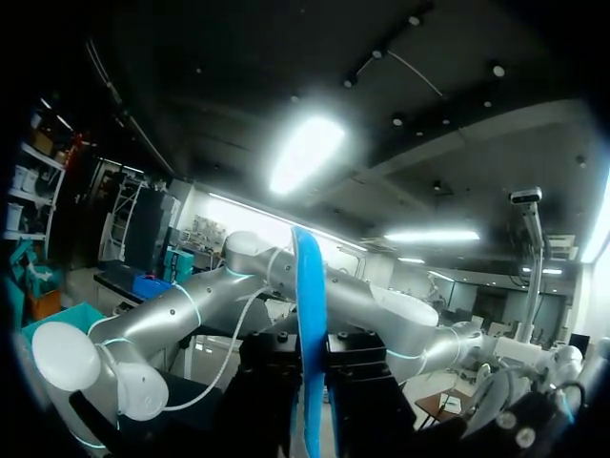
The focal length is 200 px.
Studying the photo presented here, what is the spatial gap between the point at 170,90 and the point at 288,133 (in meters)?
1.563

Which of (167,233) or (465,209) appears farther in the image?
(465,209)

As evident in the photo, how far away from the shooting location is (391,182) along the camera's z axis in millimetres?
2259

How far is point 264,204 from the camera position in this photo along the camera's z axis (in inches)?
155.47

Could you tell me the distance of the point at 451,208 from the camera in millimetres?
2377

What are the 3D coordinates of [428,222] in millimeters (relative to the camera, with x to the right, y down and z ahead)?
(1972, -200, 2990)

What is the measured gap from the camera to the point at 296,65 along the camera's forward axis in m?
1.127

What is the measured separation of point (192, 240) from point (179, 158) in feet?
5.442

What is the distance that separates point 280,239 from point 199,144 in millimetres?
2471

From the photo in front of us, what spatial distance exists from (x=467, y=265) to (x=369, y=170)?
4.312 meters

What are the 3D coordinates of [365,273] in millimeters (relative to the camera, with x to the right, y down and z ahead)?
(1261, 904, 4536)

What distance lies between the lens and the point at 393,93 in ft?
3.748

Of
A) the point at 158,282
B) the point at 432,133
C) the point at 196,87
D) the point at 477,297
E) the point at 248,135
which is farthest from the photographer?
the point at 477,297

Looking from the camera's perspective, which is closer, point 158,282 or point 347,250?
point 158,282

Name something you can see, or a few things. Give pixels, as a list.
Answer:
- insole (311, 286)

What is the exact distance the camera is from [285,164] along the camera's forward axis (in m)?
2.093

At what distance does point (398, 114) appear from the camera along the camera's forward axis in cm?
132.5

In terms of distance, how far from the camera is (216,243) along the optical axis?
12.277 feet
